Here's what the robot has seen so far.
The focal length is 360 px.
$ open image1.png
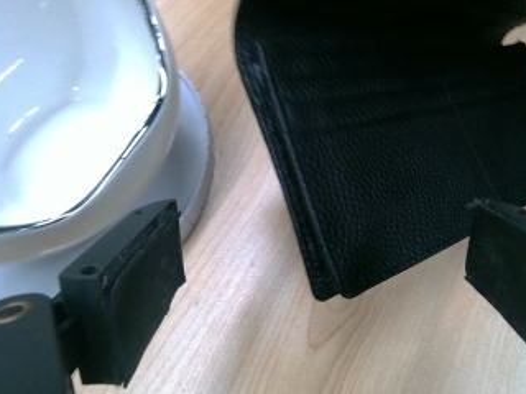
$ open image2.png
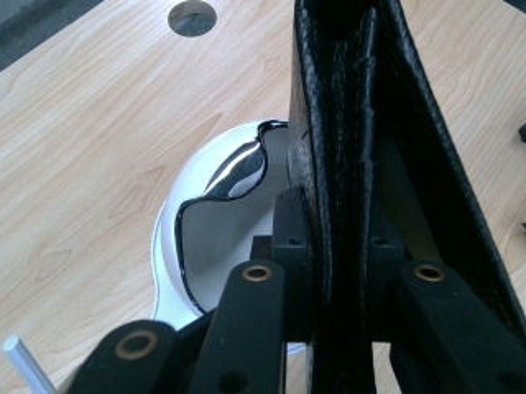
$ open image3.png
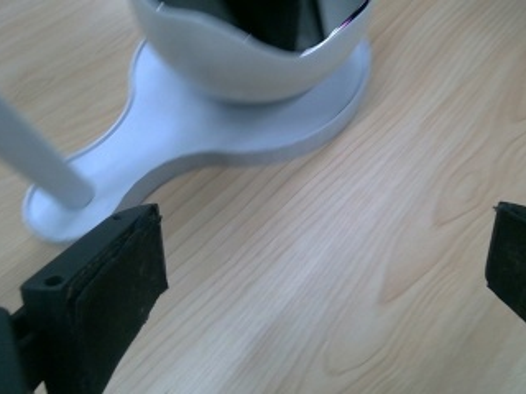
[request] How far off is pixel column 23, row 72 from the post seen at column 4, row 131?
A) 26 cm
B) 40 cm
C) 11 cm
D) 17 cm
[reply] D) 17 cm
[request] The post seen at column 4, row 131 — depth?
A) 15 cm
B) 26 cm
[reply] A) 15 cm
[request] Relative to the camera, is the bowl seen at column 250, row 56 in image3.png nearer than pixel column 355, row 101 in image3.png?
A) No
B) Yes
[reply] B) Yes
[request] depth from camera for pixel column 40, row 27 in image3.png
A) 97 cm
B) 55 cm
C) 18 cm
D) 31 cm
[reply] D) 31 cm
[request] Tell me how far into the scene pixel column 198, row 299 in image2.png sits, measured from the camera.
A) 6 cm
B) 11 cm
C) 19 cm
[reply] C) 19 cm
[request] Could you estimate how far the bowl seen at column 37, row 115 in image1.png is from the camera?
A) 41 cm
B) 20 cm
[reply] B) 20 cm
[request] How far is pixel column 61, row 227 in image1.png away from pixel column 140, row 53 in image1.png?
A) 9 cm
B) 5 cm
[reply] A) 9 cm
